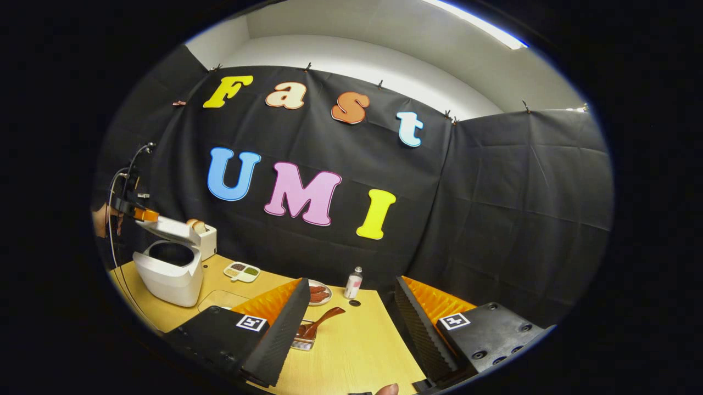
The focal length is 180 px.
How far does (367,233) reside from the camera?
938 mm

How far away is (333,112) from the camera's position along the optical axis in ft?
2.984

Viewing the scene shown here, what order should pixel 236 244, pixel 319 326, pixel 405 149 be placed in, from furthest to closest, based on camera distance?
pixel 405 149 → pixel 236 244 → pixel 319 326

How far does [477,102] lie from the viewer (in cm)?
159.5

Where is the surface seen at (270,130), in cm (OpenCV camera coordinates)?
(-45.7, -43.8, 82.2)

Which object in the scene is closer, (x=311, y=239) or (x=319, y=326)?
(x=319, y=326)

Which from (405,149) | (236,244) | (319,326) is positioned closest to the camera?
(319,326)

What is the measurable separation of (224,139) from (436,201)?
1360 mm

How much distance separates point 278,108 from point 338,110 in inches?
13.92

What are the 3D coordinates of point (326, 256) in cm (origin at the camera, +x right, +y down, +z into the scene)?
(-14.4, 33.9, 89.0)

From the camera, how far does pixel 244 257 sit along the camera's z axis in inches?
31.68

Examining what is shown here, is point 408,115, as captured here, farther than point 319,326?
Yes

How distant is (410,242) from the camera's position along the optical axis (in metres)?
1.002

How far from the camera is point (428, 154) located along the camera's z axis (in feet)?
3.474

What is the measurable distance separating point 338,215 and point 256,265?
575 mm

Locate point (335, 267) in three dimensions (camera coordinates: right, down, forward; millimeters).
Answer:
(-100, 417, 901)

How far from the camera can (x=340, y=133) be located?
917mm

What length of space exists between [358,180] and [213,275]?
0.905 meters

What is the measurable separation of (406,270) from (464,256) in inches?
16.02

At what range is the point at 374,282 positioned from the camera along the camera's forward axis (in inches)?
37.84

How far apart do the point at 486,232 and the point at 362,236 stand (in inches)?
25.97

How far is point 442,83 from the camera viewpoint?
1427 mm
